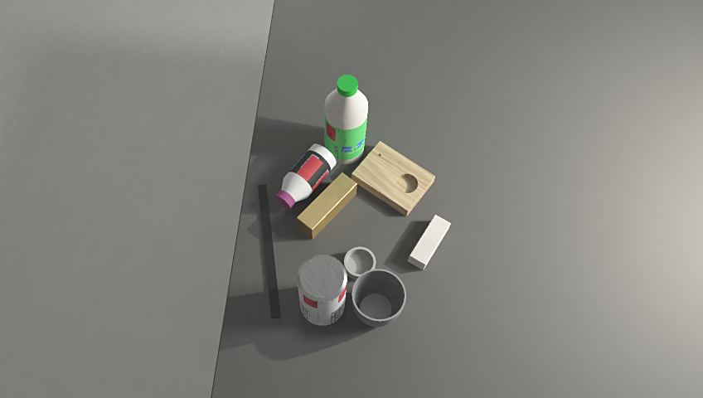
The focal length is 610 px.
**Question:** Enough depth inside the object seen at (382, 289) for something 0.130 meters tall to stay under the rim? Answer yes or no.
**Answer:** no

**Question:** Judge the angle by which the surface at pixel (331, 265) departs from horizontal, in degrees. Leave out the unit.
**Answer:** 0

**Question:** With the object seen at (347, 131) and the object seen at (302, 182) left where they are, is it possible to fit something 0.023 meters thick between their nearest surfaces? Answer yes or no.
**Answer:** no

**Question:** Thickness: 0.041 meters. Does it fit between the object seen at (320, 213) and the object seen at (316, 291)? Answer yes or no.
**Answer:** yes

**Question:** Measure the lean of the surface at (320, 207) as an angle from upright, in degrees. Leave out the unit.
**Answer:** 90

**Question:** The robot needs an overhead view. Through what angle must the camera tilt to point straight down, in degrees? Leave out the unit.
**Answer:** 27

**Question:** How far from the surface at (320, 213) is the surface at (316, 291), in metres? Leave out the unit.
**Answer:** 0.174

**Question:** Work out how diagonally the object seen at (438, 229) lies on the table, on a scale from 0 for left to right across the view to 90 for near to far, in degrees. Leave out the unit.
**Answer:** 58

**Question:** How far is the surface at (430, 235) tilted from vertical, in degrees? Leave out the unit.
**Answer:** 90

